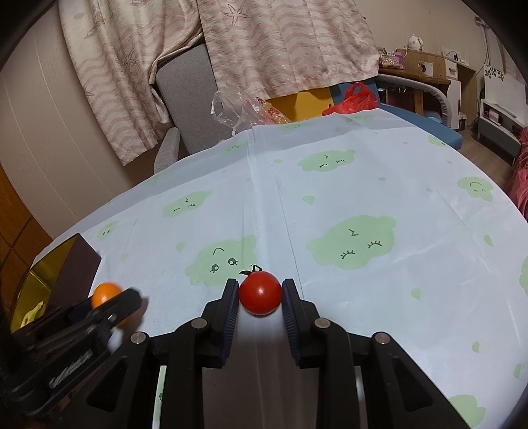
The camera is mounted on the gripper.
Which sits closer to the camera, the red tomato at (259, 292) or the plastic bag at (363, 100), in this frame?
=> red tomato
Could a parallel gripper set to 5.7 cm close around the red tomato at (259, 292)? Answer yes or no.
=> yes
